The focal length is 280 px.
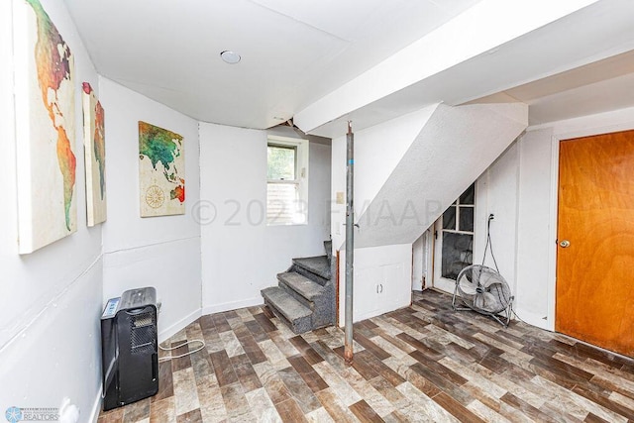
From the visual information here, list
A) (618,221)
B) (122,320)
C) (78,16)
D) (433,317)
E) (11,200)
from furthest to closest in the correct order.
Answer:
(433,317) → (618,221) → (122,320) → (78,16) → (11,200)

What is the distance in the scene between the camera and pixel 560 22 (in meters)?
1.11

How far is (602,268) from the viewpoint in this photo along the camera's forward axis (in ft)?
8.50

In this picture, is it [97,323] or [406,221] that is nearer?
[97,323]

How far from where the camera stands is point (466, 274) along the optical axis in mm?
3523

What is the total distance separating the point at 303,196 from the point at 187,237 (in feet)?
5.18

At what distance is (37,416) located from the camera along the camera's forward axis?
102 cm

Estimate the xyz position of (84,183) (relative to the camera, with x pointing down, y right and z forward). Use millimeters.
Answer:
(-159, -1335, 1589)

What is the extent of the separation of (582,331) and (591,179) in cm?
148

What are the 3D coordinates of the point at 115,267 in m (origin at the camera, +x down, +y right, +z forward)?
(0.45, -1.62, 2.22)

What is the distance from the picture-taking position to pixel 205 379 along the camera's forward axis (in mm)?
2109

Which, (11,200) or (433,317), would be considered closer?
(11,200)

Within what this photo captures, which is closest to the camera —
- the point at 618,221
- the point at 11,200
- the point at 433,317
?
the point at 11,200

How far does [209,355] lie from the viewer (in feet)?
8.02

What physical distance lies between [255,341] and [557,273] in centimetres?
317

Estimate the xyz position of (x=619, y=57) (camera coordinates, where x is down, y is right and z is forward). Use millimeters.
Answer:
(-909, 1791, 1636)

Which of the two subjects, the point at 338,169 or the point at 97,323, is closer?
the point at 97,323

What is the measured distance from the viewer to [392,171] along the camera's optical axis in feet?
7.85

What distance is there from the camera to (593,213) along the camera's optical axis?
2633 millimetres

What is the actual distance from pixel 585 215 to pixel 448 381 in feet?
6.99

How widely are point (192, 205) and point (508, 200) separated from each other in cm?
366

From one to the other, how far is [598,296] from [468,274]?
1.16 meters

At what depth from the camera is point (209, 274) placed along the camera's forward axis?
3.31 meters
